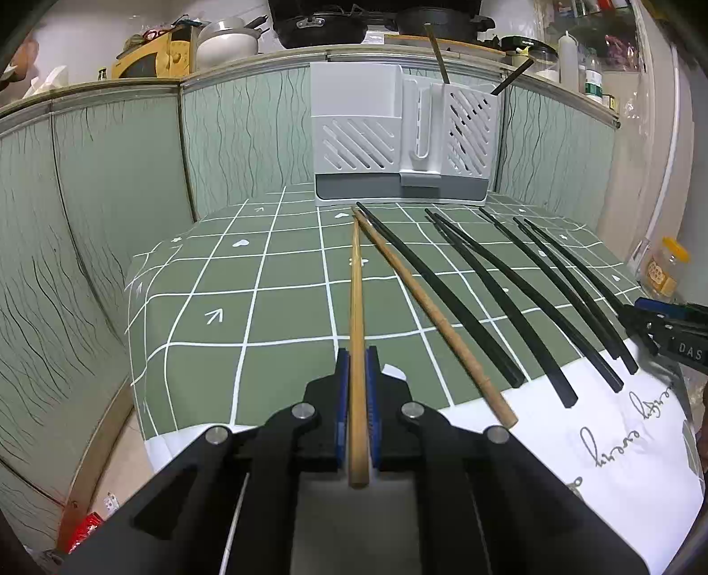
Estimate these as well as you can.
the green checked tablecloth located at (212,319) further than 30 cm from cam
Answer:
Nope
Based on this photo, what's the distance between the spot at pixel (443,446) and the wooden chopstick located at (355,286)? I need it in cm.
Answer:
12.3
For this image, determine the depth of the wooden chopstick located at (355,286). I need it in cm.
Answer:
17.3
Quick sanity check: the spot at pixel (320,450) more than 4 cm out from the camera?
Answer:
Yep
